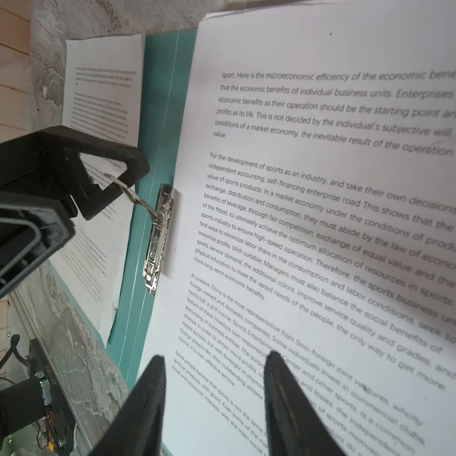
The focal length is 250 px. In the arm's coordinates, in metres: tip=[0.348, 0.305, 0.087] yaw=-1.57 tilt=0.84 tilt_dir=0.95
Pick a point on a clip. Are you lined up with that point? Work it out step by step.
Clip: at (157, 236)
Spot straight below the gripper: (286, 316)
Gap right in the picture ≈ -0.109 m
Gap up in the picture ≈ 0.038 m
Picture right, in the arm's axes = (cos(yaw), sin(yaw)) = (cos(-1.57), sin(-1.57)) = (0.001, -1.000)
Picture up, in the arm's axes = (-sin(yaw), cos(yaw)) = (1.000, 0.001)
Move = gap right · picture right + gap up · picture up = -0.109 · (0.001, -1.000) + 0.038 · (1.000, 0.001) = (0.038, 0.109) m
Goal = tip + move = (0.348, 0.305) + (0.038, 0.109) = (0.386, 0.414) m
Length of the move = √(0.038² + 0.109²) = 0.115 m
Lined up (within 0.02 m)? 0.115 ≥ 0.02, so no
